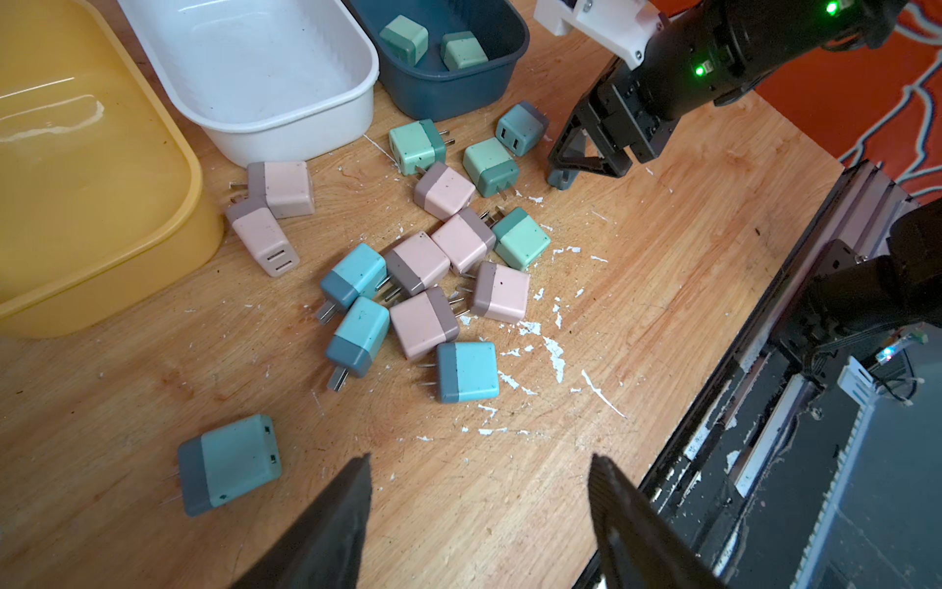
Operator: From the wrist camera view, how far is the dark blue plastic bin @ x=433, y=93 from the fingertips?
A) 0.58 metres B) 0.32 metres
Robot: B) 0.32 metres
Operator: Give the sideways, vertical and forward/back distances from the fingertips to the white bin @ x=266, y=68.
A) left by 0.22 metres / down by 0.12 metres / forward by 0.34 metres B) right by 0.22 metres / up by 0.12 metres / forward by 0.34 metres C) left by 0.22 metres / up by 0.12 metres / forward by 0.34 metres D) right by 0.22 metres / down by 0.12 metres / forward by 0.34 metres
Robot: C) left by 0.22 metres / up by 0.12 metres / forward by 0.34 metres
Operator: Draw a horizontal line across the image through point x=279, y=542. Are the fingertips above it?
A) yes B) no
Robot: A) yes
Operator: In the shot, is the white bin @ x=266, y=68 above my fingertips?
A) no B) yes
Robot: B) yes
